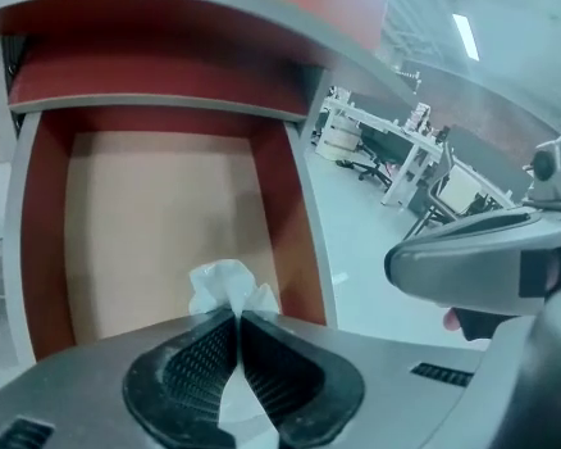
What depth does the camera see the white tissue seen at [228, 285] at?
96 millimeters
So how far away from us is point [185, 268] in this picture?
135 millimeters
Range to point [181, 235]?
137 millimeters
